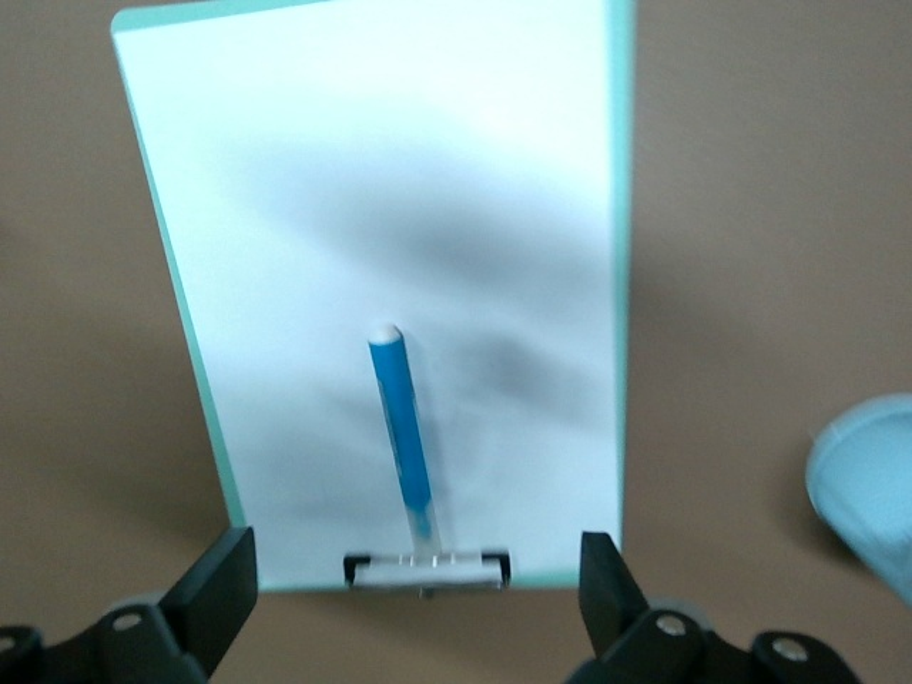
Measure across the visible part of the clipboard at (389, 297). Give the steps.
Physical size ~ 22.2 cm
Edges: (177, 297), (626, 297)
Size in pixels = 626 - 177 = 449 px
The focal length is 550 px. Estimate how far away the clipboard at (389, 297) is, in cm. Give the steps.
Distance = focal length * physical size / size in pixels = 550 * 22.2 / 449 = 27.2 cm
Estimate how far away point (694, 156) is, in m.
0.24
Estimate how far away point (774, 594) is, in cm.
31.6
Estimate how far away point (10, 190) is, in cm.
26.5
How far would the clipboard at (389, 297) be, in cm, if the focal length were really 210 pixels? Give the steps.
Distance = focal length * physical size / size in pixels = 210 * 22.2 / 449 = 10.4 cm
